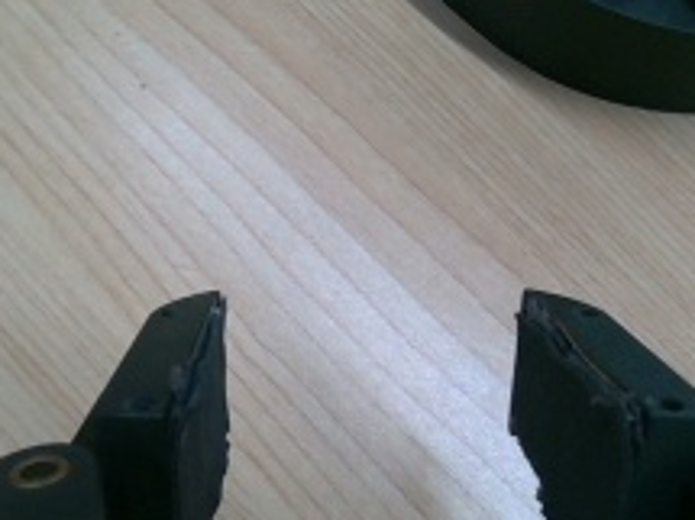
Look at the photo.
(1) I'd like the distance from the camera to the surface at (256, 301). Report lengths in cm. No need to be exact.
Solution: 17 centimetres.
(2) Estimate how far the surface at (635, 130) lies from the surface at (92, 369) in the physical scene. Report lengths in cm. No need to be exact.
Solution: 15 centimetres.
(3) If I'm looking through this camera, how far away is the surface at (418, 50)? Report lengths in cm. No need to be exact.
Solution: 20 centimetres.
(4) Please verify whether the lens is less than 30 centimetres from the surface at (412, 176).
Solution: Yes.
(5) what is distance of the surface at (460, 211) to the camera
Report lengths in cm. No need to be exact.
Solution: 18 centimetres.
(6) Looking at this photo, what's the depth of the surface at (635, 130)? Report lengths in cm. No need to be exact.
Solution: 19 centimetres.
